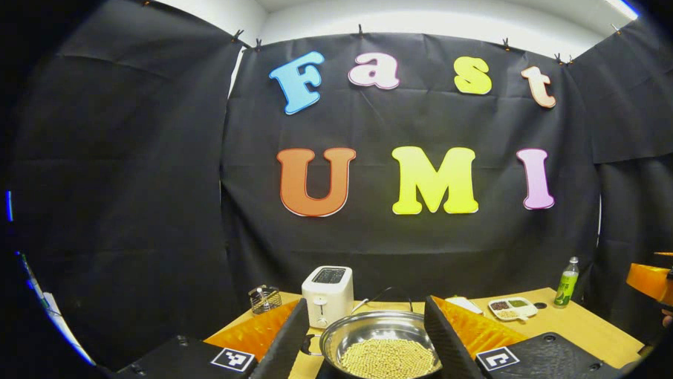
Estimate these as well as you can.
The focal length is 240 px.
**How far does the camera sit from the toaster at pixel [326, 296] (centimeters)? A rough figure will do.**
roughly 54 centimeters

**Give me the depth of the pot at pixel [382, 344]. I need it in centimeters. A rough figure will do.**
roughly 39 centimeters

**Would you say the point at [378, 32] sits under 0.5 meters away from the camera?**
no

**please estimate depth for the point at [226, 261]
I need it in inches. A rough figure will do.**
roughly 34 inches

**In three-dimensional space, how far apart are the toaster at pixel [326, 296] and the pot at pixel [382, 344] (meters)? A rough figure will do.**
roughly 0.20 meters

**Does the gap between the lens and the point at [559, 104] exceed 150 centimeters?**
no

